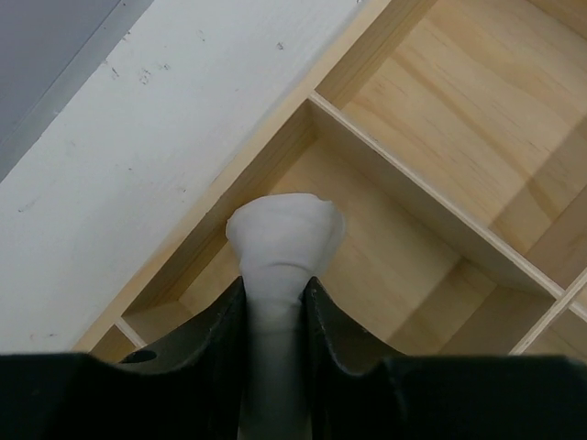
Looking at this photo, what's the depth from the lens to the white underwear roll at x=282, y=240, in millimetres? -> 139
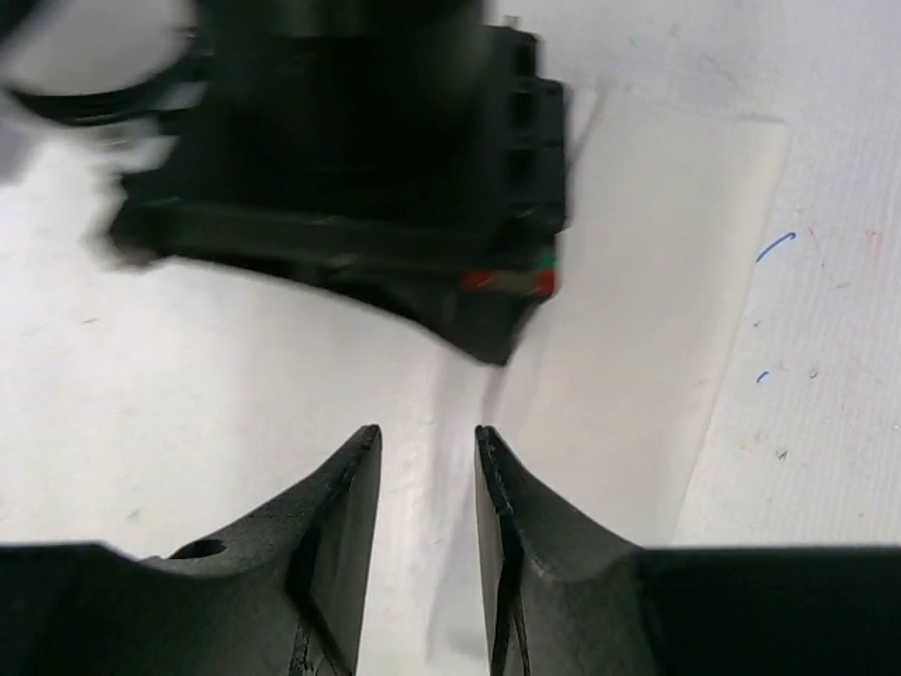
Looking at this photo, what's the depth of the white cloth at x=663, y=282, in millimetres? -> 205
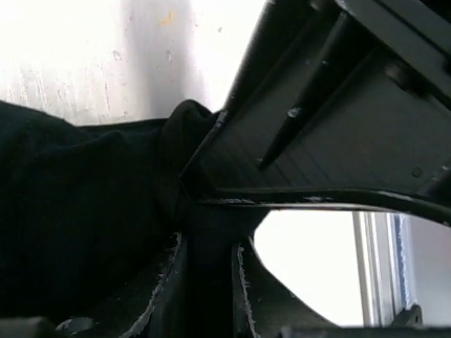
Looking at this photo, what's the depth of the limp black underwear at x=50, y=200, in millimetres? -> 110
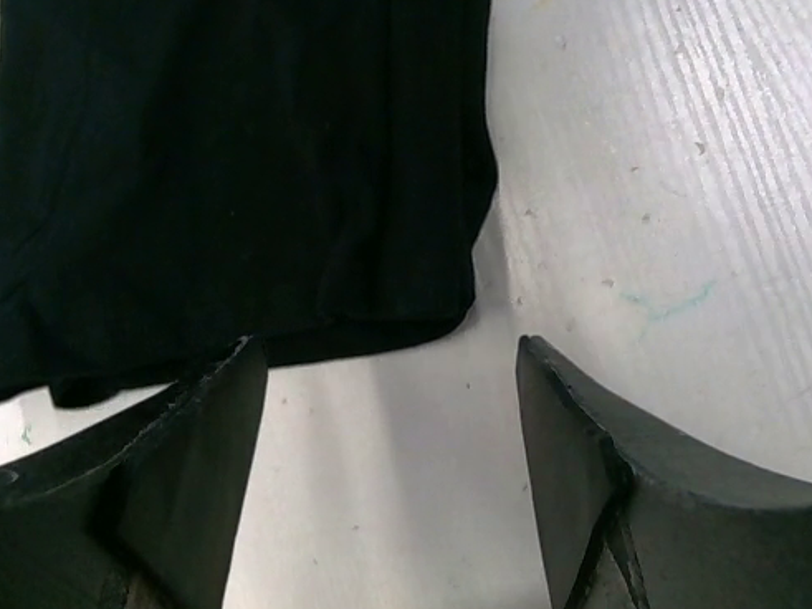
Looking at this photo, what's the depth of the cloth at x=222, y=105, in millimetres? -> 204
